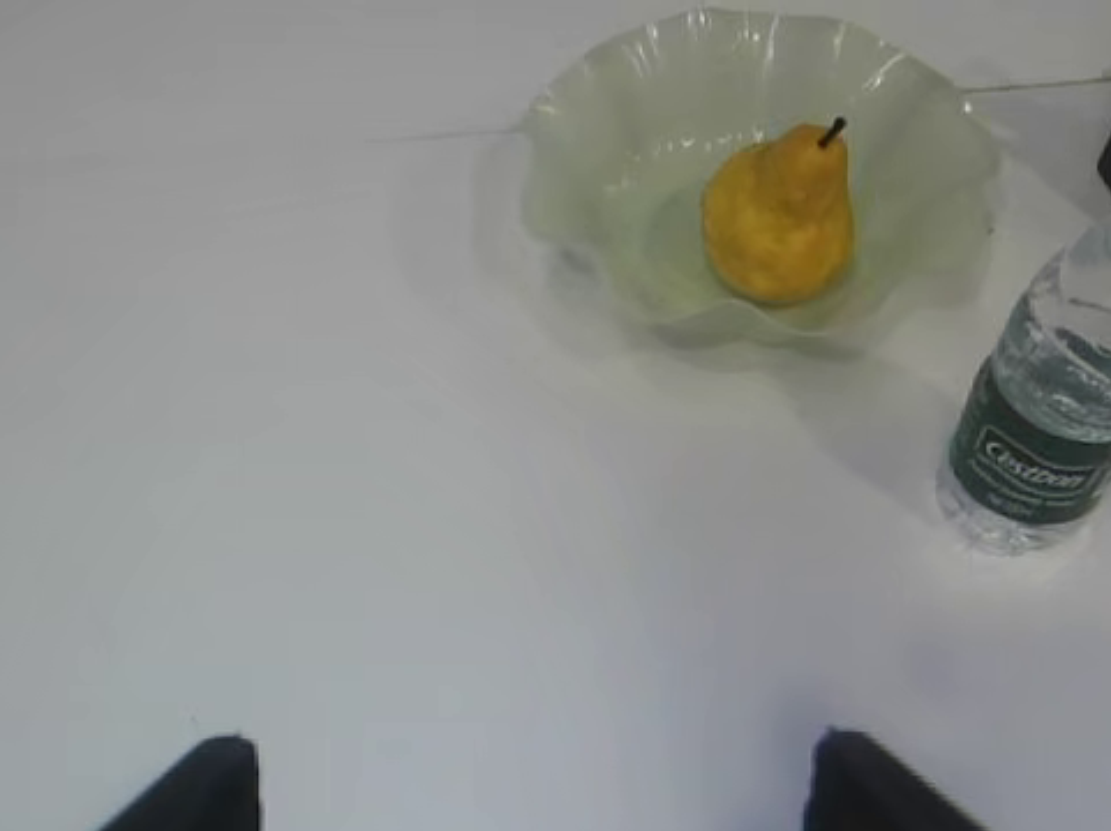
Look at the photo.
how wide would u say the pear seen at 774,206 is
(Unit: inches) 2.6 inches
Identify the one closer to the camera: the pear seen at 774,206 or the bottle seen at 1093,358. the bottle
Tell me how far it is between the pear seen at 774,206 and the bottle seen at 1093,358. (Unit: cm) 16.5 centimetres
